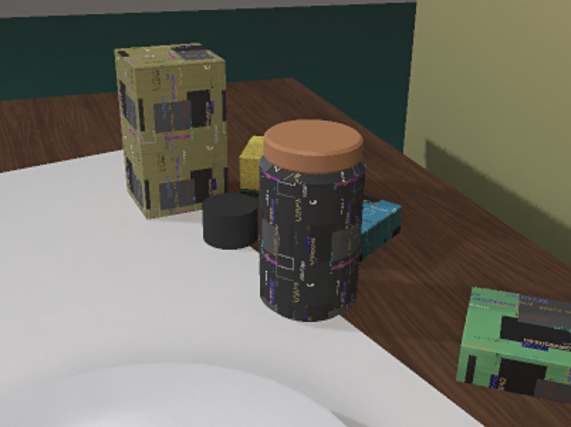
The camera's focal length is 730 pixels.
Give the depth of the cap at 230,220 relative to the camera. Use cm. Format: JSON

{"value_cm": 58.3}

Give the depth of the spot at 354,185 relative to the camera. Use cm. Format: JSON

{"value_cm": 46.4}

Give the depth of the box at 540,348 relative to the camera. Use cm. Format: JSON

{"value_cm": 43.1}

